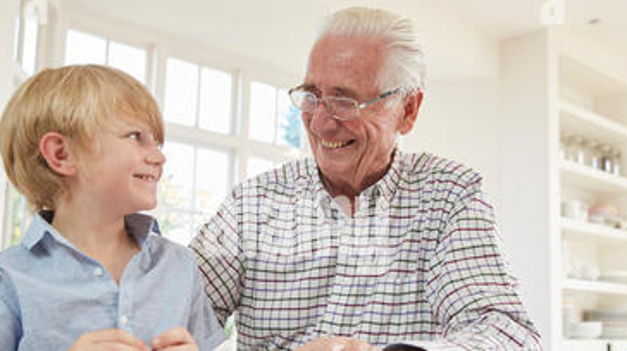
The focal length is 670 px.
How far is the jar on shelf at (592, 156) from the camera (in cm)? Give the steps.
Edges: (593, 141), (593, 168)
Real size ≈ 24.0 cm
Apparent size = 168 − 141 = 27 px
Distance = focal length × real size / apparent size = 670 × 24.0 / 27 = 595.6 cm
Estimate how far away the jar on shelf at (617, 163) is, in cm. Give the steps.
Edges: (616, 148), (615, 175)
Real size ≈ 24.9 cm
Apparent size = √((616 − 615)² + (175 − 148)²) = 27 px
Distance = focal length × real size / apparent size = 670 × 24.9 / 27 = 617.9 cm
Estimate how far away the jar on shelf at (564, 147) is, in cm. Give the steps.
Edges: (564, 134), (565, 160)
Real size ≈ 22.2 cm
Apparent size = √((565 − 564)² + (160 − 134)²) = 26 px
Distance = focal length × real size / apparent size = 670 × 22.2 / 26 = 572.1 cm
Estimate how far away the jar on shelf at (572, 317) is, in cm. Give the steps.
Edges: (570, 297), (570, 338)
Real size ≈ 32.7 cm
Apparent size = 338 − 297 = 41 px
Distance = focal length × real size / apparent size = 670 × 32.7 / 41 = 534.4 cm
